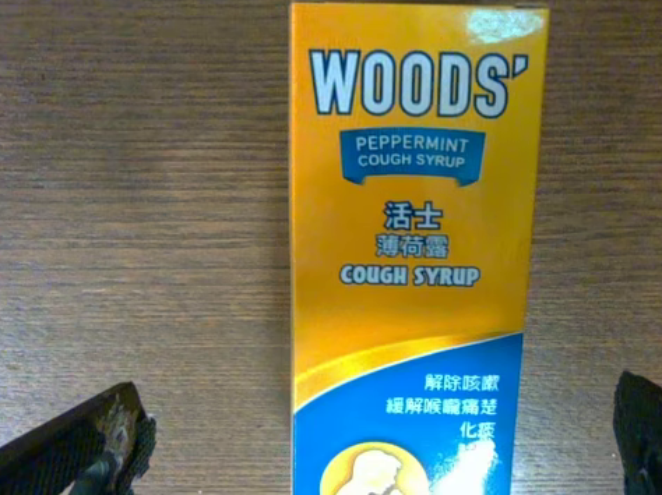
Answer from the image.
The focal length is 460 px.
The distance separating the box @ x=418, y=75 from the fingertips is 72 mm.
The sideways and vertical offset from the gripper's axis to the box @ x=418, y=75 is 12 mm to the right and 63 mm up.
